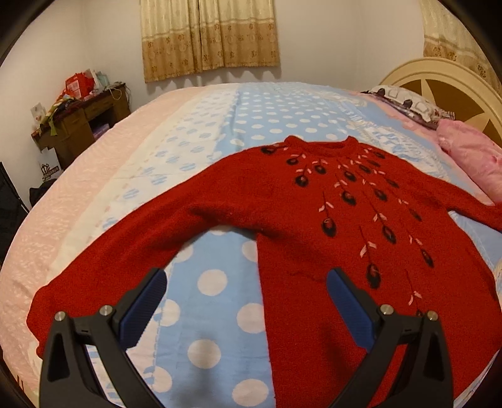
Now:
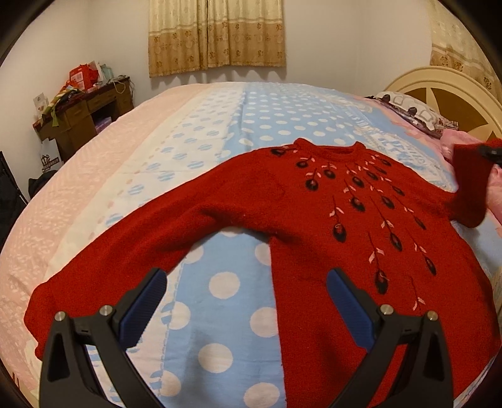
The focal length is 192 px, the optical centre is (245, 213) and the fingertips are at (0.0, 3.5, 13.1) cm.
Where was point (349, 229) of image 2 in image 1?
[339, 223]
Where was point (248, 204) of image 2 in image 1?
[237, 203]
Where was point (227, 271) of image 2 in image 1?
[215, 268]
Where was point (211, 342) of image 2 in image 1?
[200, 338]
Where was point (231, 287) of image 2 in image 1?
[219, 284]
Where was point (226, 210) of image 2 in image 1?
[215, 209]
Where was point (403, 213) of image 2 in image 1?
[397, 205]
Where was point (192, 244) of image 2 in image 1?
[182, 243]
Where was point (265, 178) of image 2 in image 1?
[255, 177]
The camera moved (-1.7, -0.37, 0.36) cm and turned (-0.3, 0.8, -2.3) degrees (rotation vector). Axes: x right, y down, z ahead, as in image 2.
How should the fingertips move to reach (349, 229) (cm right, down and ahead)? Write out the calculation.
Match in image 1: (339, 223)
Lens distortion: too large to triangulate
Estimated depth ≈ 21.2 cm
Right of the camera ≈ 12.8 cm
Down from the camera ≈ 2.0 cm
Offset = (right, down, depth) - fingertips = (12.8, 2.0, 21.2) - (0.0, 3.5, 13.1) = (12.8, -1.5, 8.1) cm
Between the fingers? no
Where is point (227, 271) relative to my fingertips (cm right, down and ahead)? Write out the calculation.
Match in image 1: (215, 268)
Lens distortion: small
Without the rotation = (215, 268) rotated by (0.3, -0.8, 2.3) degrees = (210, 266)
Shift in x = 210 - 227 = -17 px
Pixels from centre = 210 - 245 = -35 px
Depth = (focal length * move right - pixels from centre * move ahead) / shift = (192 * (-1.7) - (-35) * 0.36) / (-17) = (-326.4 - (-12.6)) / (-17) = -313.8 / (-17) = 18.5 cm
Right of the camera ≈ -1.8 cm
Down from the camera ≈ 5.7 cm
Offset = (right, down, depth) - fingertips = (-1.8, 5.7, 18.5) - (0.0, 3.5, 13.1) = (-1.8, 2.2, 5.4) cm
Between the fingers? no
